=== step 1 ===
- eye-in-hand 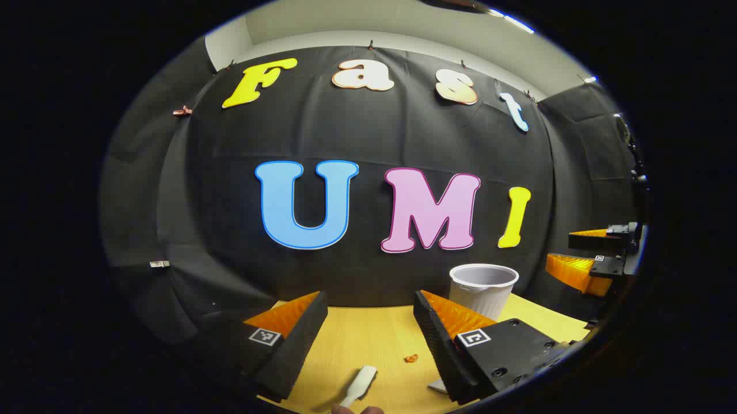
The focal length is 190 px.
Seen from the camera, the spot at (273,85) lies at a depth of 417 millimeters.
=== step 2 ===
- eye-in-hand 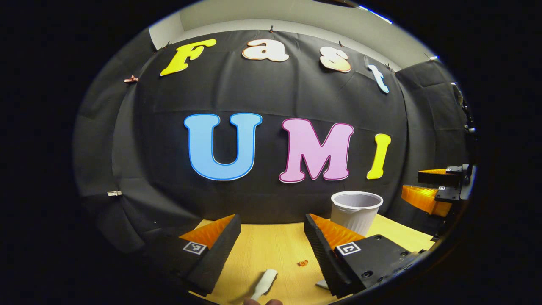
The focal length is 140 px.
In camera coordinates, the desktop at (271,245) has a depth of 489 millimeters.
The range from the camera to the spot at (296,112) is 571 millimeters.
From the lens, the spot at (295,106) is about 566 millimeters away.
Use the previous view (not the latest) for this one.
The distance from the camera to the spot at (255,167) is 449 millimeters.
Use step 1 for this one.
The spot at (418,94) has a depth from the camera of 459 millimeters.
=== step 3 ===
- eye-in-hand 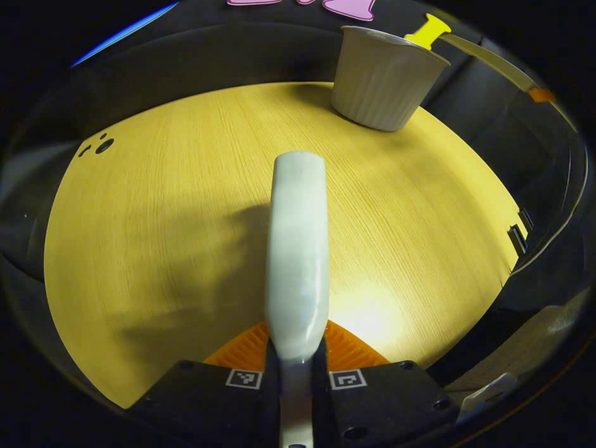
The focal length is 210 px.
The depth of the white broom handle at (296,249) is 111 millimeters.
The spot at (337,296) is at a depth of 194 millimeters.
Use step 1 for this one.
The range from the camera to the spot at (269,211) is 466 millimeters.
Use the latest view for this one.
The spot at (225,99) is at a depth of 347 millimeters.
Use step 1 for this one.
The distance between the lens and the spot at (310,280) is 518 millimeters.
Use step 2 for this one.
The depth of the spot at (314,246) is 97 millimeters.
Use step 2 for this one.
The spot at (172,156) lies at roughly 526 millimeters from the camera.
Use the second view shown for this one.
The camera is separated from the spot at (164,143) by 509 millimeters.
